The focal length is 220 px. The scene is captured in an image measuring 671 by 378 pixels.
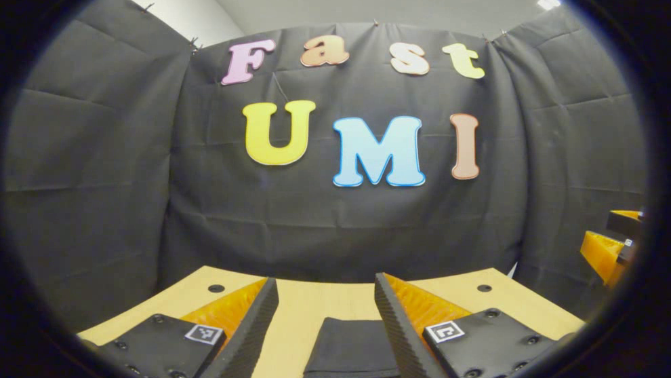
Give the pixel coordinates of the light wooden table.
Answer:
[307,303]

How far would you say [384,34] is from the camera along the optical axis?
28.59 inches

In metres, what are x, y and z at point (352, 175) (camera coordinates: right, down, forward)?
(0.057, -0.052, 0.740)

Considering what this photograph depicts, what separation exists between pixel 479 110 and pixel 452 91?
5.81 inches

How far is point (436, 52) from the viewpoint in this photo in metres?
0.719

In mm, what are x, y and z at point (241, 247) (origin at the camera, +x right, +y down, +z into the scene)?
(-375, 272, 789)

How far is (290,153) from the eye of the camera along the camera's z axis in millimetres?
766

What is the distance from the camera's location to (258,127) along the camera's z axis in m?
0.774

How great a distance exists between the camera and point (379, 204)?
0.741m

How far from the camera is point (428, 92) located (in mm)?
725

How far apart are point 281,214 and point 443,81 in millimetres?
897

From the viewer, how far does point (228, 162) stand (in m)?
0.785

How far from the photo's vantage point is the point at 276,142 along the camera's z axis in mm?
774

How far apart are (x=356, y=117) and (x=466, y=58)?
68.5 cm

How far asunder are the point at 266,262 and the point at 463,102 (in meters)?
1.086
